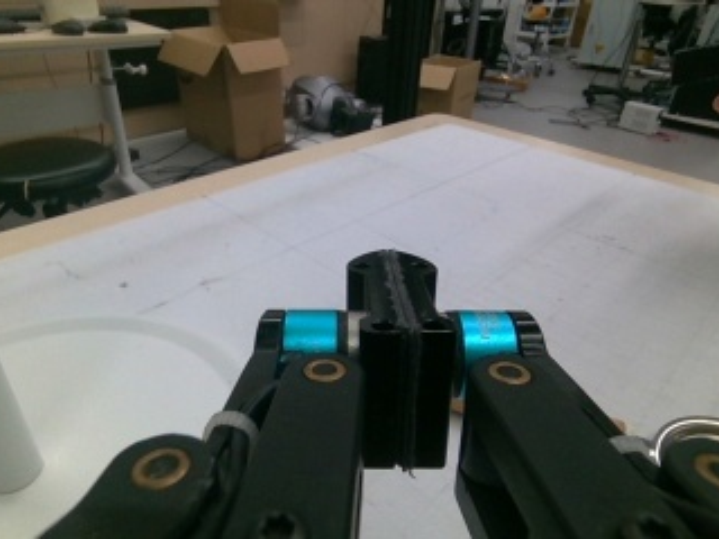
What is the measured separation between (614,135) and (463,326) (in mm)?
3336

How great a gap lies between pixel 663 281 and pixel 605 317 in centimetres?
8.0

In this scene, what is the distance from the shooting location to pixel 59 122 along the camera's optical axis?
171.7cm

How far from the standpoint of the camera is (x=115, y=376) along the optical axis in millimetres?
244

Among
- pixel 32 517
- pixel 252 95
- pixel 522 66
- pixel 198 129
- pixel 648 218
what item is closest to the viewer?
pixel 32 517

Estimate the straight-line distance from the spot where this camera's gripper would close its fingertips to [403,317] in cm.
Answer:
3.8

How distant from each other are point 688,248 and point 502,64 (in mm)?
4466

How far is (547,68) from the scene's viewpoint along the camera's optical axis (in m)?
4.612

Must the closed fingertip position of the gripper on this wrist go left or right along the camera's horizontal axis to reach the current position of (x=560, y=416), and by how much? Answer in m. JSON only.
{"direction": "right", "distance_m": 0.019}

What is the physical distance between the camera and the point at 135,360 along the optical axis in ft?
0.833

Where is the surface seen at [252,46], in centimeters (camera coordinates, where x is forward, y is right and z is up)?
(207.1, -46.0, 96.1)

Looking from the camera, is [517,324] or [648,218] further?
[648,218]

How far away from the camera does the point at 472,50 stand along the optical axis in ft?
12.969

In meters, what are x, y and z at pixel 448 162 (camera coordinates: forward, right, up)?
(0.567, 0.102, 0.123)

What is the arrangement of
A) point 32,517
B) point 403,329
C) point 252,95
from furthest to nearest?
point 252,95
point 32,517
point 403,329

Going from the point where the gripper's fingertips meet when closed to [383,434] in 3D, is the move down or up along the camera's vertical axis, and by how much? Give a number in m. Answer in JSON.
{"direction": "down", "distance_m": 0.018}

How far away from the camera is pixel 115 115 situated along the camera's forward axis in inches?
70.19

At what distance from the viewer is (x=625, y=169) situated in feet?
2.035

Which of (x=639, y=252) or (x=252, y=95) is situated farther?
(x=252, y=95)

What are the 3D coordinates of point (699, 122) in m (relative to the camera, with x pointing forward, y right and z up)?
(3.075, 2.097, 0.909)

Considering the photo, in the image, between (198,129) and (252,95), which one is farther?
(198,129)

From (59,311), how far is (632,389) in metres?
0.343

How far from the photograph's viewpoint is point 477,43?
13.439ft

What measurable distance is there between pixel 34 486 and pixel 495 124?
10.415 feet

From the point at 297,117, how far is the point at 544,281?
8.061 ft

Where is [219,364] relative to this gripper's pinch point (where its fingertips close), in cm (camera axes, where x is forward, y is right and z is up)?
(14.3, -8.0, -4.3)

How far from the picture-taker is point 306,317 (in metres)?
0.078
